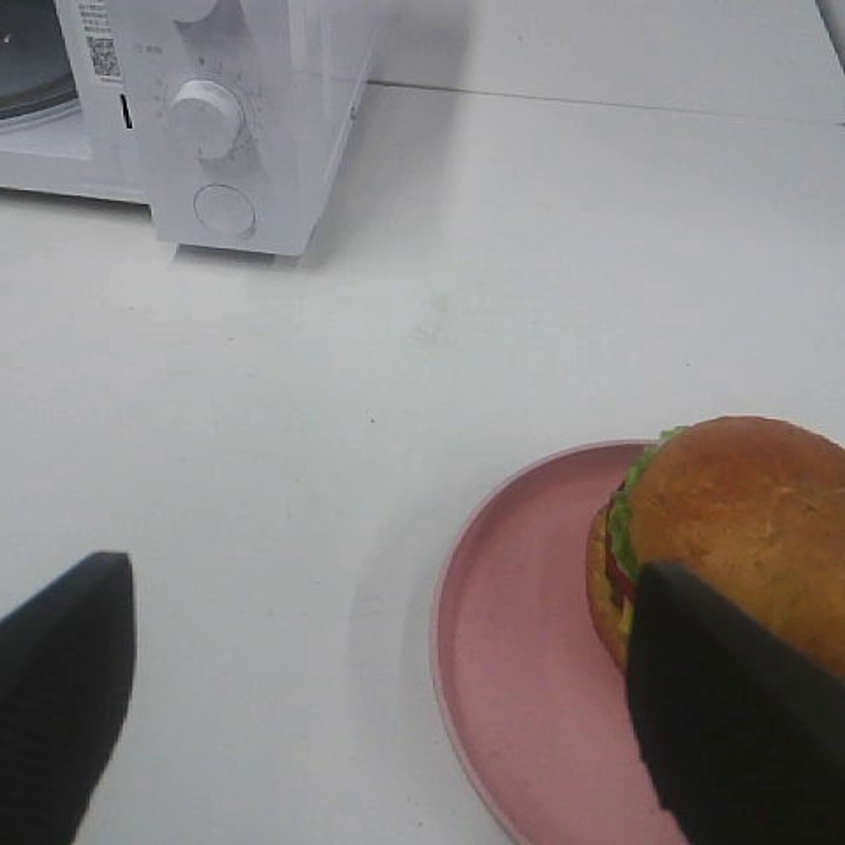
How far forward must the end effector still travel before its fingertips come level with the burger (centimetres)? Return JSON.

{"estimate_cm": 14.4}

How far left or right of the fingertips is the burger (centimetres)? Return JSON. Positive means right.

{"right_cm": 11.9}

